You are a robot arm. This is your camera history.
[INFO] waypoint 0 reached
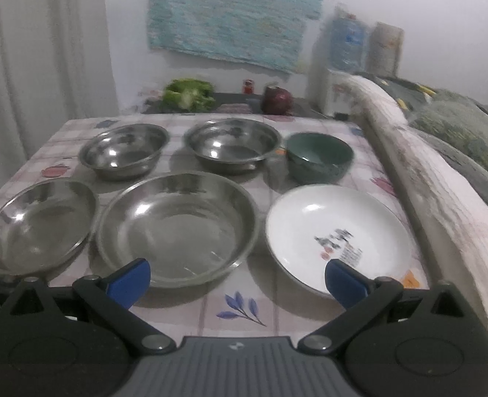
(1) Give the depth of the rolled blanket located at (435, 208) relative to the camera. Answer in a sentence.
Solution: Along the camera's viewing axis, the rolled blanket located at (435, 208) is 0.341 m out.
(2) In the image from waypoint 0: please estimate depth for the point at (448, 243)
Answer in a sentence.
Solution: The distance from the camera to the point at (448, 243) is 0.287 m.
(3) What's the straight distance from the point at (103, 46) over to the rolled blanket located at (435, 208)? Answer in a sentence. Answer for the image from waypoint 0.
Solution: Taking depth into account, the point at (103, 46) and the rolled blanket located at (435, 208) are 1.901 m apart.
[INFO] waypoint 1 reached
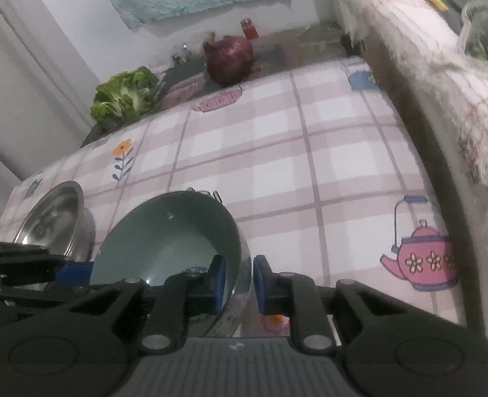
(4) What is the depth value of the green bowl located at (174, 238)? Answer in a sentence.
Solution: Relative to the camera, the green bowl located at (174, 238) sits at a depth of 0.181 m.
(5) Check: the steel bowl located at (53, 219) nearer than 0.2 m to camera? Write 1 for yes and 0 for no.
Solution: 0
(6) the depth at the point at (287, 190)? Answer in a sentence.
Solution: In camera coordinates, the point at (287, 190) has a depth of 0.221 m.
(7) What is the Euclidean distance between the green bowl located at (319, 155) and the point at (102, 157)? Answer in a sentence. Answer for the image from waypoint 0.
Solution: A straight line from the green bowl located at (319, 155) to the point at (102, 157) would be 0.389 m long.
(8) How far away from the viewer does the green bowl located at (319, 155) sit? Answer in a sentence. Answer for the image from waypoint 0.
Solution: The z-distance from the camera to the green bowl located at (319, 155) is 0.451 m.
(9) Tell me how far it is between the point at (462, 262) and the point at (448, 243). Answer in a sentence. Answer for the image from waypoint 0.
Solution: As the crow flies, the point at (462, 262) to the point at (448, 243) is 0.043 m.
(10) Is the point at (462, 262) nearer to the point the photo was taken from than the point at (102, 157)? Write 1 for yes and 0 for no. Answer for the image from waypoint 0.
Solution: 1
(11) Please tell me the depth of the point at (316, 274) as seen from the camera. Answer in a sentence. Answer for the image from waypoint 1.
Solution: Measured from the camera, the point at (316, 274) is 0.171 m away.
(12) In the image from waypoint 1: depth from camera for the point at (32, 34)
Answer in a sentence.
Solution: The camera is separated from the point at (32, 34) by 1.043 m.
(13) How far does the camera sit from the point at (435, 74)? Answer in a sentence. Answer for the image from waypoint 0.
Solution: The distance from the camera to the point at (435, 74) comes out to 1.701 m.
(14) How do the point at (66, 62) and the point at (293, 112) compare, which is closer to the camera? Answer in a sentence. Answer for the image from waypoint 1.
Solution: Of the point at (293, 112) and the point at (66, 62), the one nearer the lens is the point at (293, 112).
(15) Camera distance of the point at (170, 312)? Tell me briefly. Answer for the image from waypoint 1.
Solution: The point at (170, 312) sits 0.070 m from the camera.
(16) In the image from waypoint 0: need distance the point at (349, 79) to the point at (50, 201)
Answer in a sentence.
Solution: The actual distance between the point at (349, 79) and the point at (50, 201) is close to 0.909 m.
